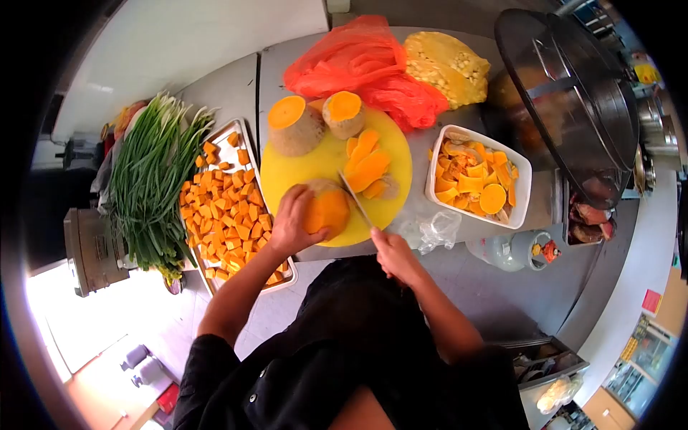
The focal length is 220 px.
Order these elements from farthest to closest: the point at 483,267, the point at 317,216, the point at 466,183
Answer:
the point at 483,267, the point at 466,183, the point at 317,216

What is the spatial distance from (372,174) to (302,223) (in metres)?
0.229

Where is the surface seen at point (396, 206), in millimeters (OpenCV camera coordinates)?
(94, -62, 582)

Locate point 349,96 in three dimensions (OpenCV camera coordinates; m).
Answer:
(-0.026, -0.307, 0.443)

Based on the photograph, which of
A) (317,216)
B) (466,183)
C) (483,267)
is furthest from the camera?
(483,267)

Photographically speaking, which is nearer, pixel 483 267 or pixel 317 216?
pixel 317 216

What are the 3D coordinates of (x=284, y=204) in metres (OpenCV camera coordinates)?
(-0.156, -0.050, 0.431)

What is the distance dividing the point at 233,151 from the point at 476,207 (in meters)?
0.774

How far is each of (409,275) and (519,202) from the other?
453 mm

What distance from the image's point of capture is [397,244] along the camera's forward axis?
16.72 inches

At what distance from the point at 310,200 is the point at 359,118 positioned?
8.81 inches

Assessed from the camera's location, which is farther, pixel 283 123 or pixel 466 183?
pixel 466 183

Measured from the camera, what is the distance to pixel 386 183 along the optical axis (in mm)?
561

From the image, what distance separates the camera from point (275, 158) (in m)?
0.558

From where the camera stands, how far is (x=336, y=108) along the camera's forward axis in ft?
1.455

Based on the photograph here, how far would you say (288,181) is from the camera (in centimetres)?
58.9

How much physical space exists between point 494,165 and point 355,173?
0.390 metres

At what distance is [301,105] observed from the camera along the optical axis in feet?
1.443

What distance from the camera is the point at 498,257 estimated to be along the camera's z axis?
39.39 inches

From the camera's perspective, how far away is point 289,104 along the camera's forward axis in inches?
17.59

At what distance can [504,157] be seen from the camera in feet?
1.713

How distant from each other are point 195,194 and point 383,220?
2.109 ft
